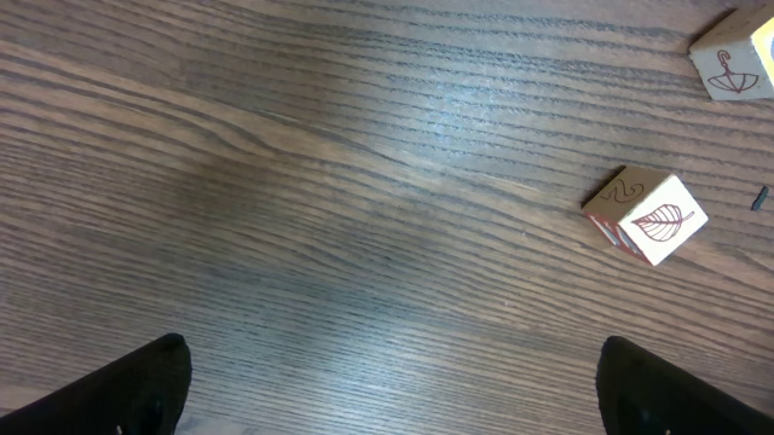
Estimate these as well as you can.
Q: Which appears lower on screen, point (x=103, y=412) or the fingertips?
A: point (x=103, y=412)
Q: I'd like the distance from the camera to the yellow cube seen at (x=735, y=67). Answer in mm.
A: 163
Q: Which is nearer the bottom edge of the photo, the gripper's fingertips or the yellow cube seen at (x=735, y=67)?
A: the gripper's fingertips
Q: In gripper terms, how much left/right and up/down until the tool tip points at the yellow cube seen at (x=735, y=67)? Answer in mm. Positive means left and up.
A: (-146, 58)
